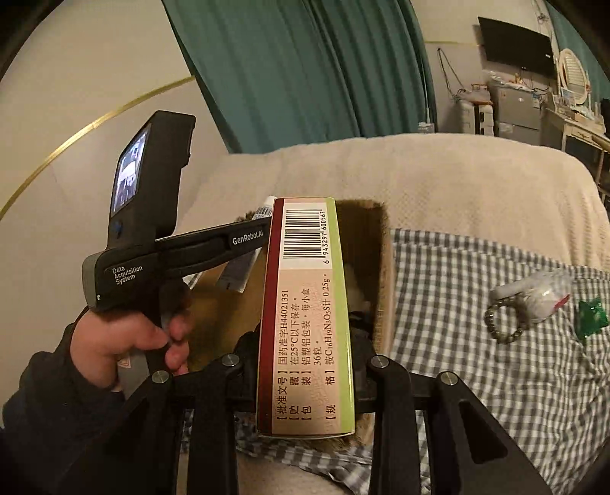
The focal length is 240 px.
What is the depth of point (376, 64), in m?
1.504
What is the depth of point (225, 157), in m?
0.953
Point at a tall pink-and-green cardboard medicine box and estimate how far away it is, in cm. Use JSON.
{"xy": [305, 316], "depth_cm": 8.4}
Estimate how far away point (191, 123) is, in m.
0.126
